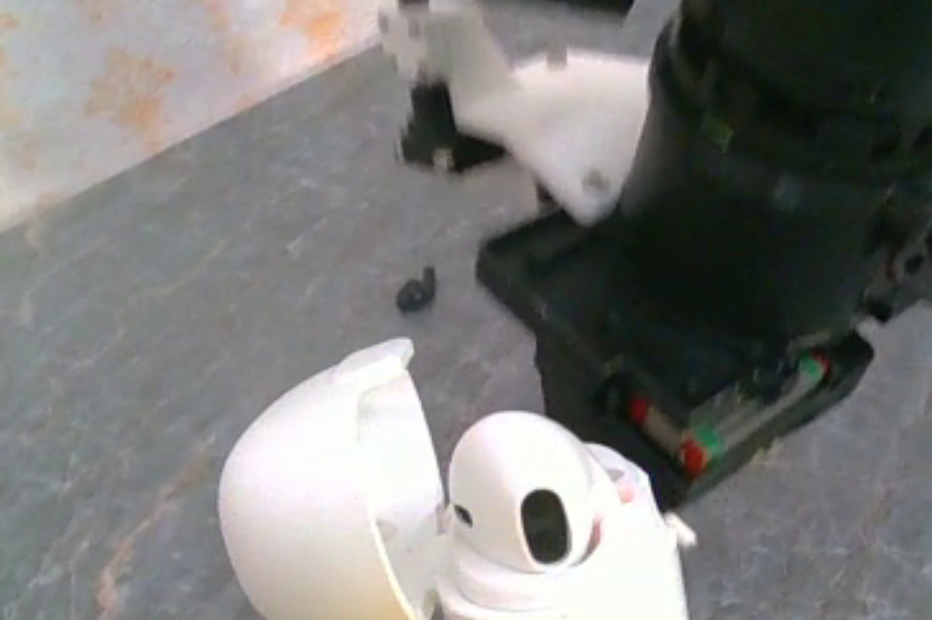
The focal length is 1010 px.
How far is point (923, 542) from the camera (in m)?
0.374
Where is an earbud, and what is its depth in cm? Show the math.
Position in the image: (524, 483)
Edge pixels: (450, 462), (592, 520)
Size in pixels = sqrt((592 - 450)**2 + (520 - 462)**2) = 153 px
True size ~ 1.2 cm
Distance from the camera = focal length * true size / size in pixels = 1010 * 1.2 / 153 = 7.9 cm
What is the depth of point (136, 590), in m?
0.382
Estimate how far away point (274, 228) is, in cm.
55.1
